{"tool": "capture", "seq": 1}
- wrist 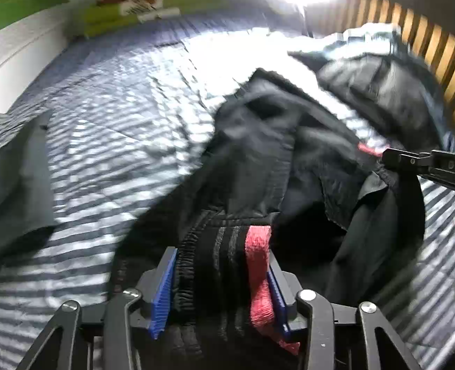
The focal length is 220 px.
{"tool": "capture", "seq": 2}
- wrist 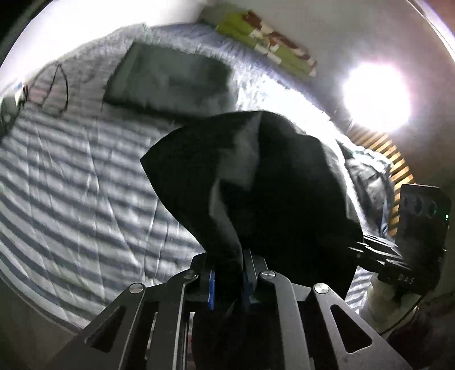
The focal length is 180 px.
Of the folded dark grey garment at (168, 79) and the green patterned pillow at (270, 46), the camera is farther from the green patterned pillow.
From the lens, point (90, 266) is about 13 cm away.
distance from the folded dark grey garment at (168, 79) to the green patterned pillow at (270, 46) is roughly 122 cm
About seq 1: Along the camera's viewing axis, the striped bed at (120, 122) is 30 cm out.
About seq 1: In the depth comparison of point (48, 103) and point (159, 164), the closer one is point (159, 164).
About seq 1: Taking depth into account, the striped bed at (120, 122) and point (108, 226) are 18 cm apart.
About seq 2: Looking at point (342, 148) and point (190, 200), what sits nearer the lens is point (190, 200).
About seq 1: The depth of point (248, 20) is 68 cm.
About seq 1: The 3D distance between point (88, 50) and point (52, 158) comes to 66 cm.
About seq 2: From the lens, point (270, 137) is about 11 cm away.
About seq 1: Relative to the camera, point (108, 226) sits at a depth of 21 cm.
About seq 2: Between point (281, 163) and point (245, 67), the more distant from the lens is point (245, 67).
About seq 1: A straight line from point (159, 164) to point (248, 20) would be 77 cm long.
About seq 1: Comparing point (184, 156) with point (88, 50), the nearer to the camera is point (184, 156).
